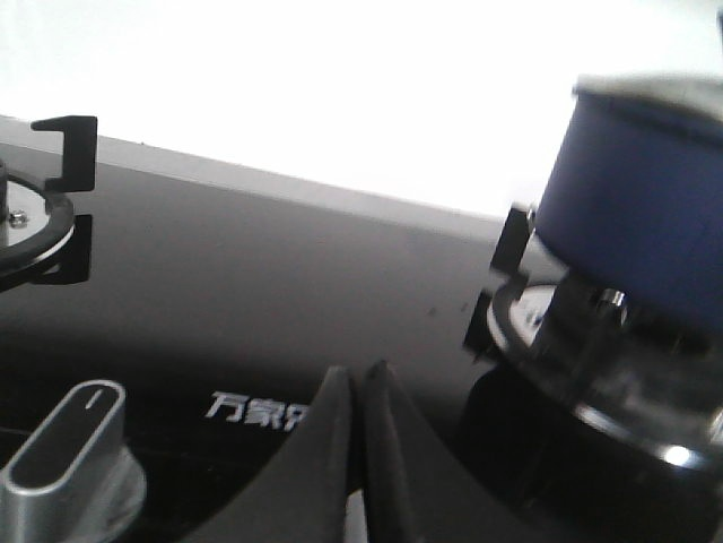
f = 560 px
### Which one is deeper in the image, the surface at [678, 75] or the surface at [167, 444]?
The surface at [678, 75].

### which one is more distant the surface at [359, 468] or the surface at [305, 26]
The surface at [305, 26].

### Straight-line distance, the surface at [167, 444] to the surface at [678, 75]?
56.4 cm.

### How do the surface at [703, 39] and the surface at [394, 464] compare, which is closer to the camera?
The surface at [394, 464].

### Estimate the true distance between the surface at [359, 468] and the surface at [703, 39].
59.1 cm.

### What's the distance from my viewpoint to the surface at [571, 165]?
29.6 cm.

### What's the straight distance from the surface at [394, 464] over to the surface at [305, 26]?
49.4 cm.

